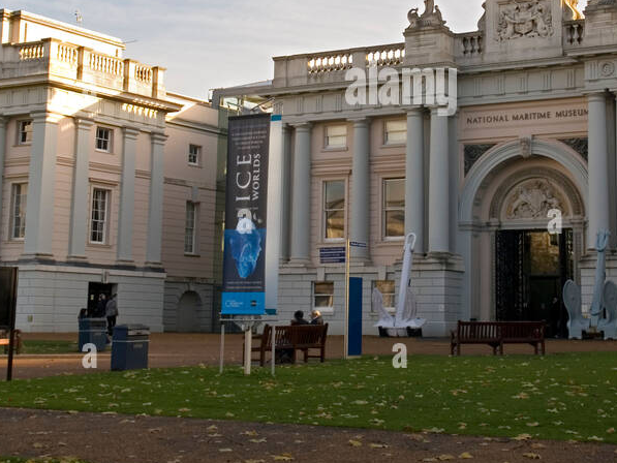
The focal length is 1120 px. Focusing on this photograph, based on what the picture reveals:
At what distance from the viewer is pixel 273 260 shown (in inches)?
815

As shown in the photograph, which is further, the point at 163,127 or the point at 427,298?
the point at 163,127

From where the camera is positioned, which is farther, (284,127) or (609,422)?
(284,127)

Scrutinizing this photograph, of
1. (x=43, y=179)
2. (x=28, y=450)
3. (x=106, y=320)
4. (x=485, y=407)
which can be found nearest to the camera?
(x=28, y=450)

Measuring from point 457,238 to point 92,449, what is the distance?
3206cm

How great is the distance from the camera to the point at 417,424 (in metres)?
13.5

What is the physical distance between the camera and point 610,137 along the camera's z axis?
39361mm

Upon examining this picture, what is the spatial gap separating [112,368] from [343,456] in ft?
43.2

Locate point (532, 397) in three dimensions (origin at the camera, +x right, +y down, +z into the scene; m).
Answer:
(3.30, 2.43, 16.57)

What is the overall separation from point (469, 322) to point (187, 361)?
716 centimetres

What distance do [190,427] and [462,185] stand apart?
30.6 m

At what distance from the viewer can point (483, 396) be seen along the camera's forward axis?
1688 cm

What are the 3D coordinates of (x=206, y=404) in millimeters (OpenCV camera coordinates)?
(-1389, 2363, 15902)

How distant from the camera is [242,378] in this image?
20585 millimetres

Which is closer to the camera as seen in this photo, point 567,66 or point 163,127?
point 567,66

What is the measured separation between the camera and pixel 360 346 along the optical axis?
30.6 m

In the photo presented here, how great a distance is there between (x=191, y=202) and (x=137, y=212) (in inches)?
188

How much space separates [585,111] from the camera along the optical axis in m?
40.1

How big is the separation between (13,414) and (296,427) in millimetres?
3942

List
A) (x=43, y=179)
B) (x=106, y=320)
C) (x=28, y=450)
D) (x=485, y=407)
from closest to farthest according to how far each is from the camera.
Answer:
(x=28, y=450), (x=485, y=407), (x=106, y=320), (x=43, y=179)

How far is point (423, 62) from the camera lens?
1693 inches

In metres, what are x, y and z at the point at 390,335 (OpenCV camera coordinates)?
(3.04, 3.82, 41.96)

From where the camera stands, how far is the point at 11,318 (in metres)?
19.3
